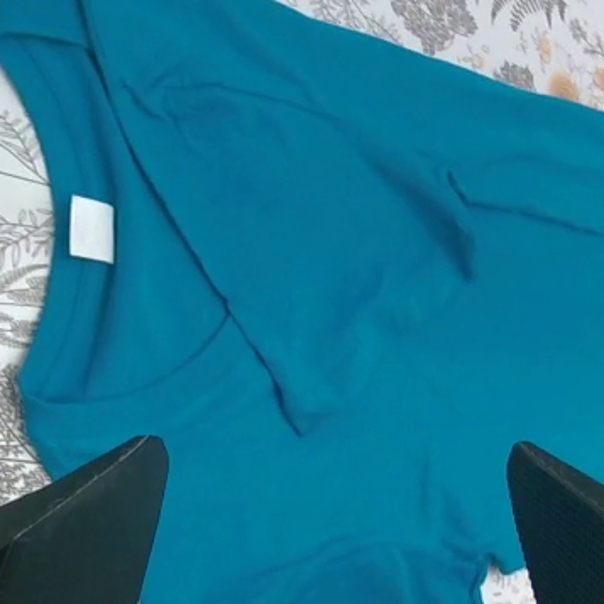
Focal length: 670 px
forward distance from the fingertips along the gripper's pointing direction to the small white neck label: 16cm
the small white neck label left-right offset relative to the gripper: left 11cm
